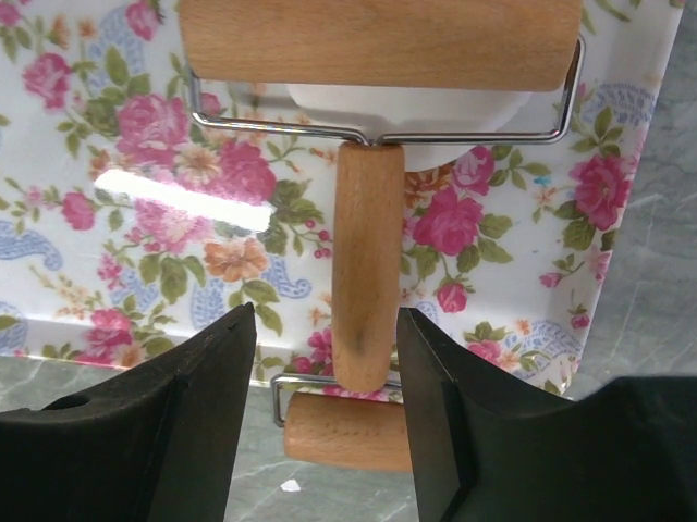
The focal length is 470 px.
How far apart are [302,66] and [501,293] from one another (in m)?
0.11

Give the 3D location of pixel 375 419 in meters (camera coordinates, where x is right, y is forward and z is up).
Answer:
(0.011, 0.191, -0.064)

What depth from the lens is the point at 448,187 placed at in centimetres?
17.2

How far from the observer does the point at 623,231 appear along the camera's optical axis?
0.575ft

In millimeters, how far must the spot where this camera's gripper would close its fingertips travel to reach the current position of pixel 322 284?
44

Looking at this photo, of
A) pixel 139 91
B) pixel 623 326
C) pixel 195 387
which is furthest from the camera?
pixel 623 326

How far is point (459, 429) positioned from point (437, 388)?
0.02 metres

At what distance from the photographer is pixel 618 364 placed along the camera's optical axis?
0.20 m

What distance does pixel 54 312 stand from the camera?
21.0 centimetres

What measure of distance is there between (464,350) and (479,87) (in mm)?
76

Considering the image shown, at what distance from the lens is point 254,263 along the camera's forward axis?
191 millimetres

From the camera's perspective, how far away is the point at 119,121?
0.569 feet

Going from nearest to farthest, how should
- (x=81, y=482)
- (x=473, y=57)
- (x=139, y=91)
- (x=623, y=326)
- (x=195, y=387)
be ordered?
1. (x=81, y=482)
2. (x=195, y=387)
3. (x=473, y=57)
4. (x=139, y=91)
5. (x=623, y=326)

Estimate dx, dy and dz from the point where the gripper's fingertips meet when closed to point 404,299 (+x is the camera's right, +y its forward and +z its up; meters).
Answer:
(0.029, 0.042, 0.002)

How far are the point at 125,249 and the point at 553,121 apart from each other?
171mm

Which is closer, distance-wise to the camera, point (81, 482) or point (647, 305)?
point (81, 482)

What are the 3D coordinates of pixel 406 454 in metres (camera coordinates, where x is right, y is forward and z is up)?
(0.023, 0.189, -0.077)

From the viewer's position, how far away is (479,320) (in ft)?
0.63

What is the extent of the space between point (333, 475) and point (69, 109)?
0.20 metres

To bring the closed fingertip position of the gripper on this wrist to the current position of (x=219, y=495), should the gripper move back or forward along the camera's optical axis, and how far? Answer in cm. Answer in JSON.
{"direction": "back", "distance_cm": 4.3}

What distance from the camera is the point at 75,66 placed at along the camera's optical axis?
0.17m

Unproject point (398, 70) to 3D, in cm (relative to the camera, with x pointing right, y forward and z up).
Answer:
(1.4, 13.2, 5.3)

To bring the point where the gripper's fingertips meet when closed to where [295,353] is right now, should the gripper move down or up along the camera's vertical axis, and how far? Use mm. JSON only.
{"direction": "down", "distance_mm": 22}

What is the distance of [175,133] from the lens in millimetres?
173

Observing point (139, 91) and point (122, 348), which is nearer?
point (139, 91)

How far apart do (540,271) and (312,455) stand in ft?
0.39

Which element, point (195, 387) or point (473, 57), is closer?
point (195, 387)
